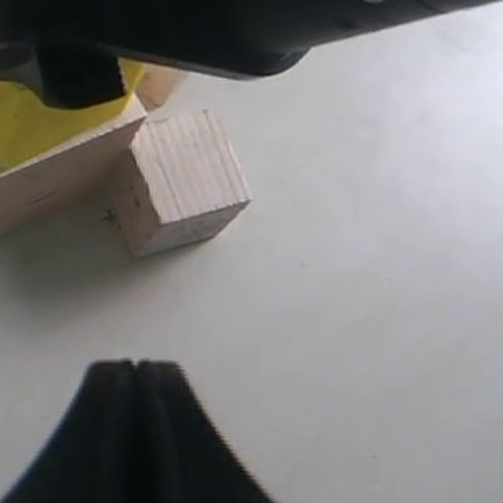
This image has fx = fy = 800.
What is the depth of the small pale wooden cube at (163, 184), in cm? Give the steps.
Actual size ≈ 6.3 cm
Opposite edges: (113, 201), (237, 160)
Size in pixels = sqrt((237 - 113)^2 + (201 - 160)^2) = 131 px
Depth = focal length * actual size / size in pixels = 800 * 6.3 / 131 = 38.5 cm
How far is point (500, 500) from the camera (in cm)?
39.9
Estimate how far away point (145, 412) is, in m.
0.10
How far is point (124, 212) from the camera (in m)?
0.39
